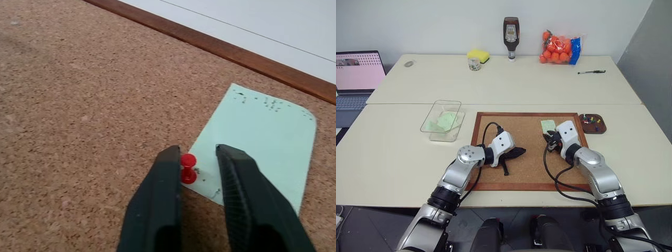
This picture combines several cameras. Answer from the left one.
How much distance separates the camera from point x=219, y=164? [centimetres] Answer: 10.0 centimetres or so.
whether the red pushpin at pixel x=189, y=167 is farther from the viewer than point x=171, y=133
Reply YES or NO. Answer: NO
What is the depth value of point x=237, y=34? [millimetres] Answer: It's roughly 211 millimetres from the lens.
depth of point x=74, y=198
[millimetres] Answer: 92 millimetres.
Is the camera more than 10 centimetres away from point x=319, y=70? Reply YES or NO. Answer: YES
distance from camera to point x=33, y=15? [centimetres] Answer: Maybe 19.0 centimetres.
